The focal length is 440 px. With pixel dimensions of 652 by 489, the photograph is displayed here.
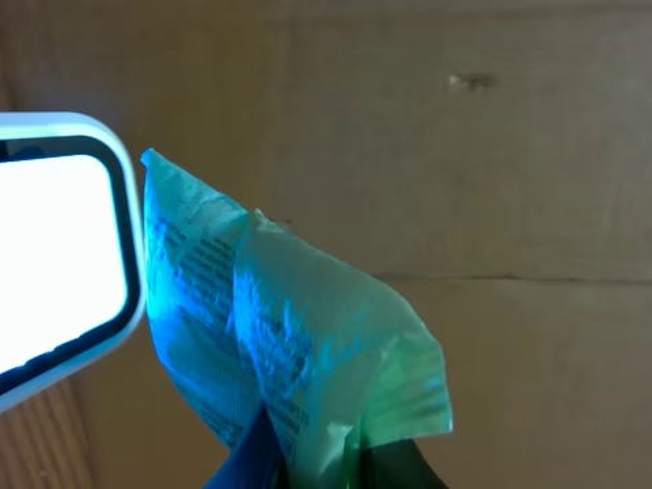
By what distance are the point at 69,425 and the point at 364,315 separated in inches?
10.38

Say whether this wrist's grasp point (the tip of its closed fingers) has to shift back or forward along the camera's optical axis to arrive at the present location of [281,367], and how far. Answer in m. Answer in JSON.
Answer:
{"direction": "back", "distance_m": 0.019}

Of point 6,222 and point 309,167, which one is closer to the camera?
point 6,222

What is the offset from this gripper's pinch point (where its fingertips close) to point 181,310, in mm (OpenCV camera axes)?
(-34, -19, 11)

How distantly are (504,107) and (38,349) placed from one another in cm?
21.4

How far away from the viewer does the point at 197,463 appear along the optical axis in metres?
0.29

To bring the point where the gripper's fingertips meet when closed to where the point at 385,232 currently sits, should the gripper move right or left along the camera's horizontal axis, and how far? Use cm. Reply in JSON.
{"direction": "right", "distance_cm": 3.1}

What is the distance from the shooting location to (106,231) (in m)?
0.16

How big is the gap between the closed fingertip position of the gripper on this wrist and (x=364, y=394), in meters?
0.03

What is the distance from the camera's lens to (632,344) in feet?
0.77

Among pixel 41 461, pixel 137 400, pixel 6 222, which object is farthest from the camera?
pixel 137 400

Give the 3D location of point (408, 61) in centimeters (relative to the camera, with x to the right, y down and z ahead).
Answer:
(3.9, -8.6, 20.6)

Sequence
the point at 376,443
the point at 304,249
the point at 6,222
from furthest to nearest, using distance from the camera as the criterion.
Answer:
the point at 6,222
the point at 304,249
the point at 376,443

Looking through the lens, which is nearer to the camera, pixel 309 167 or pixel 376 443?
pixel 376 443

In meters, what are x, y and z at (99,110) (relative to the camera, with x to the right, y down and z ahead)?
(-0.115, -0.068, 0.223)

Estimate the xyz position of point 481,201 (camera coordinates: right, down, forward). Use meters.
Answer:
(0.079, -0.022, 0.222)

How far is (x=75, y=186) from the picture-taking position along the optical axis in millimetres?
148

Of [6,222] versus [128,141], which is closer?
[6,222]

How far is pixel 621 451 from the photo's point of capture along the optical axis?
0.834ft

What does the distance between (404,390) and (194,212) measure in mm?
67

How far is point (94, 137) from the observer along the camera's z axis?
6.01 inches

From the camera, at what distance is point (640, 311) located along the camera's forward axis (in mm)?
230

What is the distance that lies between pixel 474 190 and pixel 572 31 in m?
0.08

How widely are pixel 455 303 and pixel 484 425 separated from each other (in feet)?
0.27

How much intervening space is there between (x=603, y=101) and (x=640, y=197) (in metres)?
0.05

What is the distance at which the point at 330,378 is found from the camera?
0.234 ft

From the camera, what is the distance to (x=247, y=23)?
0.21m
